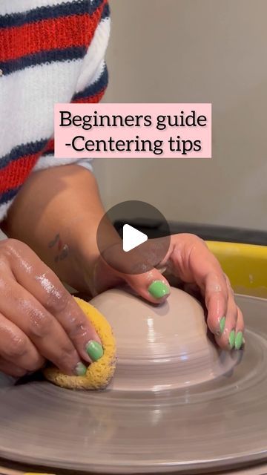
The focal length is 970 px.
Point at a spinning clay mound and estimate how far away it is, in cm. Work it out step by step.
Location: (148, 344)
Endpoints: (44, 371), (236, 353)
Size in the image = √((236 - 44)² + (371 - 353)²) = 193 px
True size ≈ 18.4 cm
Depth = focal length × true size / size in the image = 970 × 18.4 / 193 = 92.5 cm
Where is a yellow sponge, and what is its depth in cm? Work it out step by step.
Location: (95, 368)
Endpoints: (79, 388), (104, 318)
Size in the image = √((104 - 79)² + (388 - 318)²) = 74 px
True size ≈ 6.9 cm
Depth = focal length × true size / size in the image = 970 × 6.9 / 74 = 90.4 cm
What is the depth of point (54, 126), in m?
1.140
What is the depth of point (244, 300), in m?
1.133
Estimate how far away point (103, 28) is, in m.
1.201
